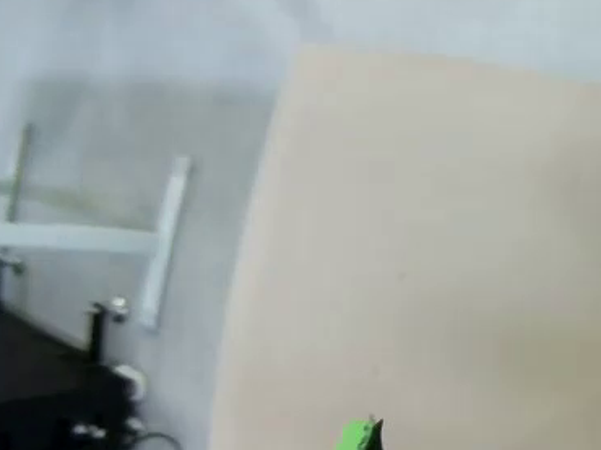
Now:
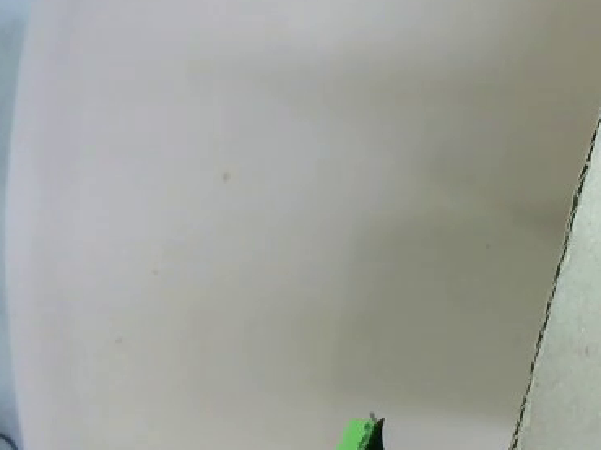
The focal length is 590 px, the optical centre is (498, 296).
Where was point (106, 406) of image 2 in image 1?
[265, 435]
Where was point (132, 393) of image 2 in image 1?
[287, 429]
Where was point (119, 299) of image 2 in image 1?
[290, 360]
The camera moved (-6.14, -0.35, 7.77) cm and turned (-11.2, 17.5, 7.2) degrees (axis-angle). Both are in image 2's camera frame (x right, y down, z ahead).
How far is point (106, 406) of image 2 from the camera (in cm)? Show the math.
Same point in image 1: (265, 435)
Lens distortion: too large to triangulate
Depth by eye ≈ 25.6 cm
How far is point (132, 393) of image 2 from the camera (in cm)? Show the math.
Same point in image 1: (287, 429)
Lens distortion: too large to triangulate
Depth by eye ≈ 25.6 cm
